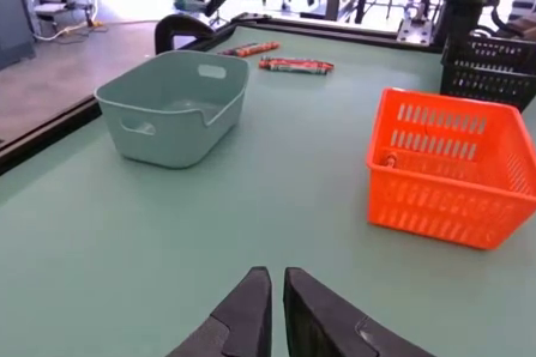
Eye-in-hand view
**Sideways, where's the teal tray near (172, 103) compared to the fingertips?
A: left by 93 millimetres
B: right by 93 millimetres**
A

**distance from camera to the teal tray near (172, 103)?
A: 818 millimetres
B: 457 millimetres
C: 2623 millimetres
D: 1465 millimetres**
B

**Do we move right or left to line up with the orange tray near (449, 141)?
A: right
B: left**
A

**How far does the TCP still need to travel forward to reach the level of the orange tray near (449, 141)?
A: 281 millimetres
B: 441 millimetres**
A

